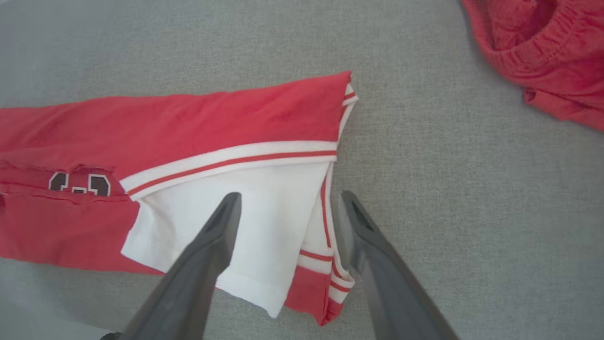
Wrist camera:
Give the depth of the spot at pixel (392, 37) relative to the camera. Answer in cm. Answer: Looks like 20.9 centimeters.
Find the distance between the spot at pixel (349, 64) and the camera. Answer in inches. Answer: I'd say 8.1 inches.
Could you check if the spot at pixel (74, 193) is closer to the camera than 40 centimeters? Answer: yes
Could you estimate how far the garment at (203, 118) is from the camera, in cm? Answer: 19.1 centimeters, roughly.
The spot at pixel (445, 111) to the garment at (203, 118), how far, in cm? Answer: ~18.2 centimeters
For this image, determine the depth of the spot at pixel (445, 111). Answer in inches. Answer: Its depth is about 7.3 inches.
